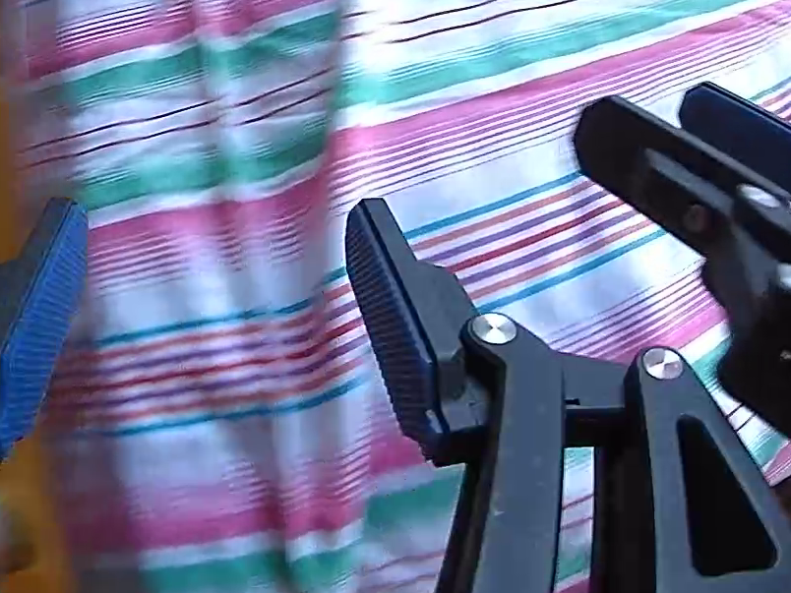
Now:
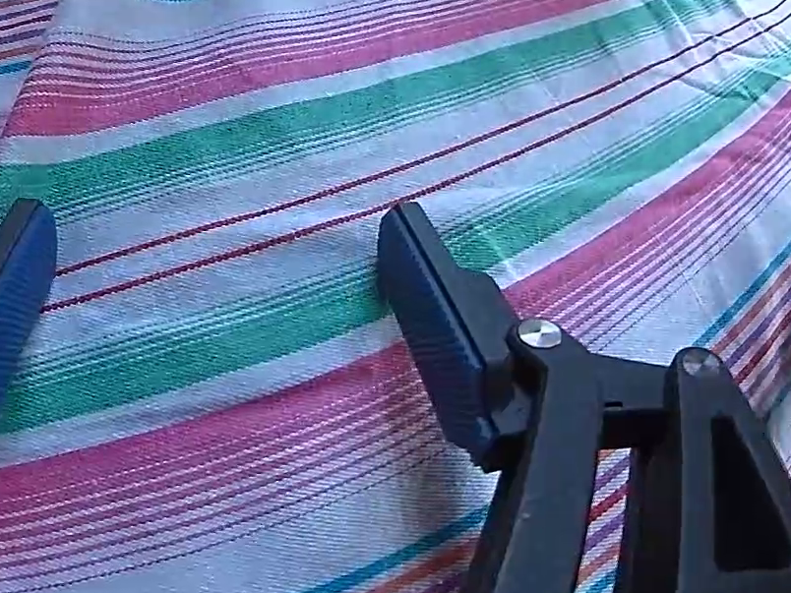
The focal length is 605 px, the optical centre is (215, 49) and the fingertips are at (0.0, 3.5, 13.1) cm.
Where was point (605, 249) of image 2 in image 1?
[662, 49]
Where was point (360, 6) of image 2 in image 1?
out of view
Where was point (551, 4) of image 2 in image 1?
out of view
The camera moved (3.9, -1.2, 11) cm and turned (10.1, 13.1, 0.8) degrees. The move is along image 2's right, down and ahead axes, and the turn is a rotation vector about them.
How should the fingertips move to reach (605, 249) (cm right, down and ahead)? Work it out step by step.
In image 1: (662, 49)
Lens distortion: too large to triangulate
Estimated depth ≈ 11.4 cm
Right of the camera ≈ 9.1 cm
Down from the camera ≈ 4.6 cm
Offset = (right, down, depth) - fingertips = (9.1, 4.6, 11.4) - (0.0, 3.5, 13.1) = (9.1, 1.1, -1.7) cm
Is that point where the fingertips would close? no
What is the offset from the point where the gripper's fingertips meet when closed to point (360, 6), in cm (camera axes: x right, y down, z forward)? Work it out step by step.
In image 1: out of view, so can't triangulate
Estimated depth ≈ 17.2 cm
Right of the camera = (x - centre x) × depth / focal length = (360 - 215) × 17.2 / 605 = 4.1 cm
Down from the camera = (y - centre y) × depth / focal length = (6 - 49) × 17.2 / 605 = -1.2 cm
Offset = (right, down, depth) - fingertips = (4.1, -1.2, 17.2) - (0.0, 3.5, 13.1) = (4.1, -4.7, 4.1) cm
Is that point where the fingertips would close? no
